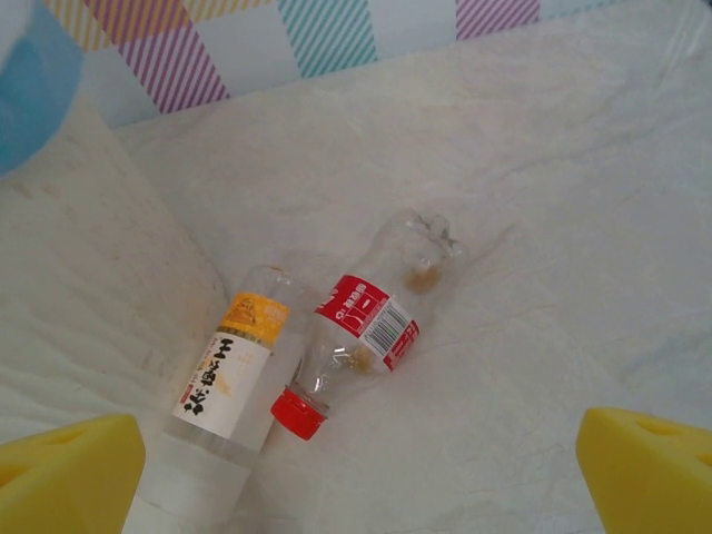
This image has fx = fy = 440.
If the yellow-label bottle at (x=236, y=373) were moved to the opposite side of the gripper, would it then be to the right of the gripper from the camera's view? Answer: yes
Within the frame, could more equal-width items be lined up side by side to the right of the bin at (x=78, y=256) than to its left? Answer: yes
